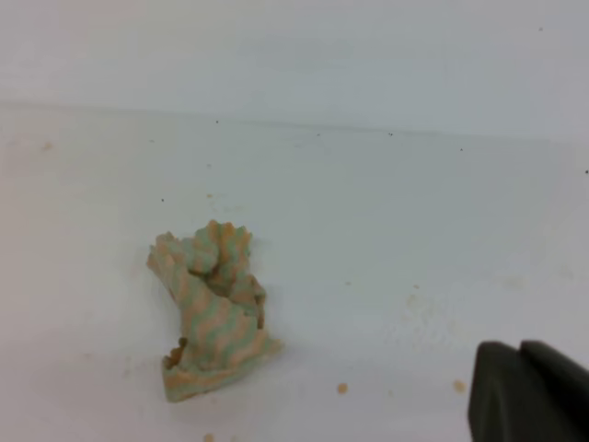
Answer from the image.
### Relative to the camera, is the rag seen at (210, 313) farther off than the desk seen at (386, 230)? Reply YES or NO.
NO

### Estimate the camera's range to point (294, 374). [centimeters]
32.9 cm

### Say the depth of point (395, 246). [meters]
0.446 m

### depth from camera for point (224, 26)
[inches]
22.2 in

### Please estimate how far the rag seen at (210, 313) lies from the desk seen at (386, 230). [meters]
0.198 m

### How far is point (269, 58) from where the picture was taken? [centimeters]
58.3 cm

